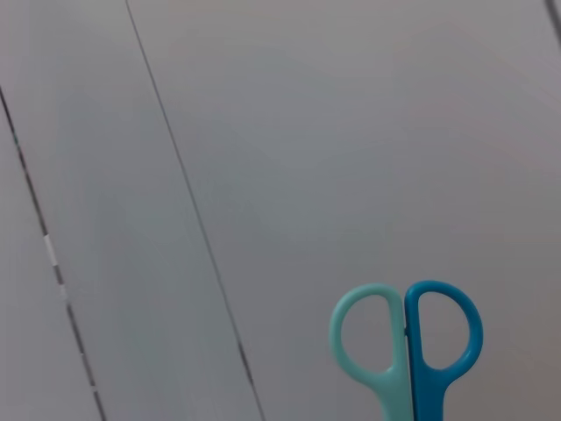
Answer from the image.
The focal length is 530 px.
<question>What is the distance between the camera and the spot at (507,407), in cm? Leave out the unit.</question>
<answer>39.0</answer>
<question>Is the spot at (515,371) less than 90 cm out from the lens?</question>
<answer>yep</answer>
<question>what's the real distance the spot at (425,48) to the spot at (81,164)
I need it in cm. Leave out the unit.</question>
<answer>52.4</answer>
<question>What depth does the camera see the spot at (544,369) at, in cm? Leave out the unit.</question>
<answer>36.8</answer>
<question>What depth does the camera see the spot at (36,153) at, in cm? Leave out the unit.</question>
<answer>81.6</answer>
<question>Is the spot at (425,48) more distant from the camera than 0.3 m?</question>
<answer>yep</answer>
